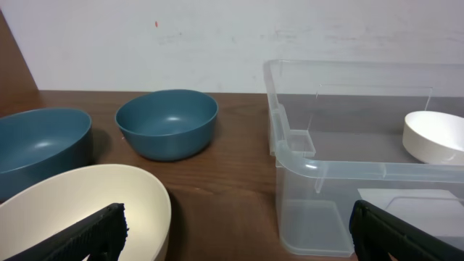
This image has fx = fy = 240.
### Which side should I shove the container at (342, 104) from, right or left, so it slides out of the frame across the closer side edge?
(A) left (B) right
(A)

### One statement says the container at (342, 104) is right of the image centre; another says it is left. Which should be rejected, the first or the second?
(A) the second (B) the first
(A)

